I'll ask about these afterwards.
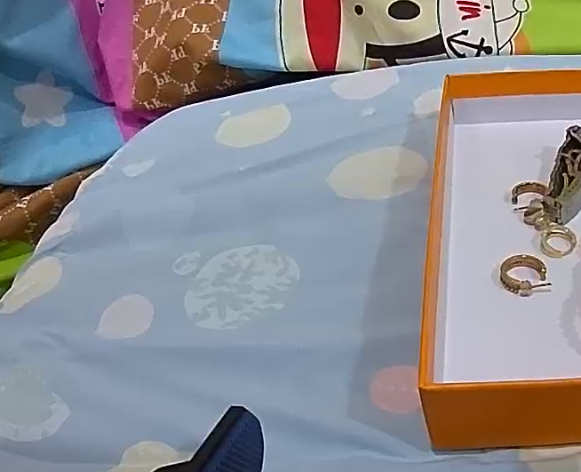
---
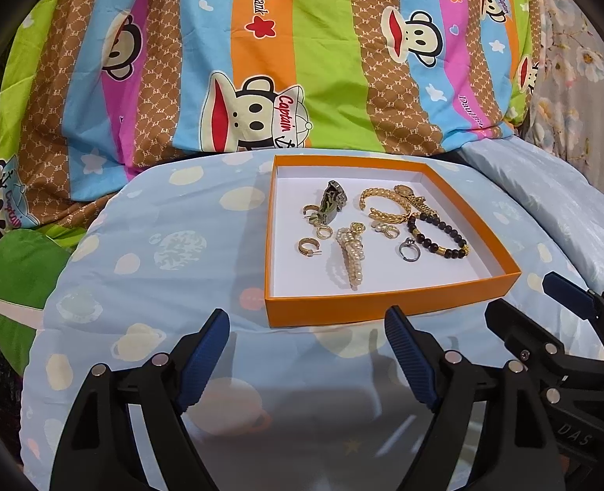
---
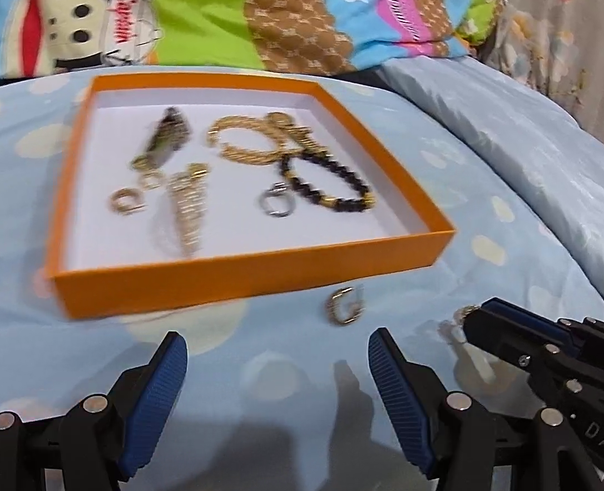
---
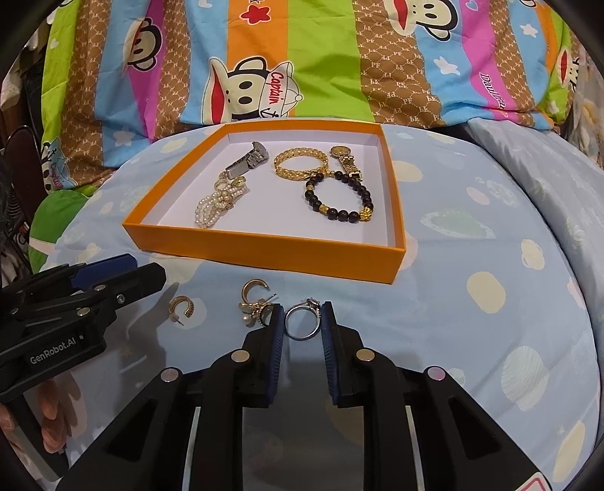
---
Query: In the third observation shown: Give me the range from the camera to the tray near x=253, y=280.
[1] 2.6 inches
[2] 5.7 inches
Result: 2
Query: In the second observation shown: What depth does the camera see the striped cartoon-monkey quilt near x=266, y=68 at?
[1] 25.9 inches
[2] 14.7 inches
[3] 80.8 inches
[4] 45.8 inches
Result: 2
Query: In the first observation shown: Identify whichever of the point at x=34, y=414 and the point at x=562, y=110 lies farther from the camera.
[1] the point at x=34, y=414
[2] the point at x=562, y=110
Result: 2
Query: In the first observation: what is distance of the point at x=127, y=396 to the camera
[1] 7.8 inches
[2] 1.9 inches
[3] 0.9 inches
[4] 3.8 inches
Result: 1
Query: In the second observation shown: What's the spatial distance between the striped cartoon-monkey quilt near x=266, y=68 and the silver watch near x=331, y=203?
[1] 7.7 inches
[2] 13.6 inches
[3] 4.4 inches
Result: 2
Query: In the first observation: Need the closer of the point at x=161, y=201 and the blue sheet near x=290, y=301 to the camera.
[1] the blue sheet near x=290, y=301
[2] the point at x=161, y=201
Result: 1
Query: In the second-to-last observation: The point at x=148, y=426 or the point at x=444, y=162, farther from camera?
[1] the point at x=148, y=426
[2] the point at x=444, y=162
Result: 2
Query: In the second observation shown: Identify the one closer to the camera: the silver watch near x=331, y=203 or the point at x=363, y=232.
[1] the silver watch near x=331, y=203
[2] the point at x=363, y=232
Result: 2
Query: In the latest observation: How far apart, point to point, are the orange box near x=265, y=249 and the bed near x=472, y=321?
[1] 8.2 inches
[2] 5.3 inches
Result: 2
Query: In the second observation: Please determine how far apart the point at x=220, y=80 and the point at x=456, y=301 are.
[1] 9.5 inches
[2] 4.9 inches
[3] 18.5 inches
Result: 3
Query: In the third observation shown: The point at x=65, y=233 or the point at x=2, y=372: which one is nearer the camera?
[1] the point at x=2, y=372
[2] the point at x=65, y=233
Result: 1
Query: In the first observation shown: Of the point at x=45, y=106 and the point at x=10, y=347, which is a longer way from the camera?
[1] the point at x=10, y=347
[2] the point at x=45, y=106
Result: 2
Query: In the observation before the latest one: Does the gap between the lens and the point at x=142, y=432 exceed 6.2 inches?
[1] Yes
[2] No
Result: 2
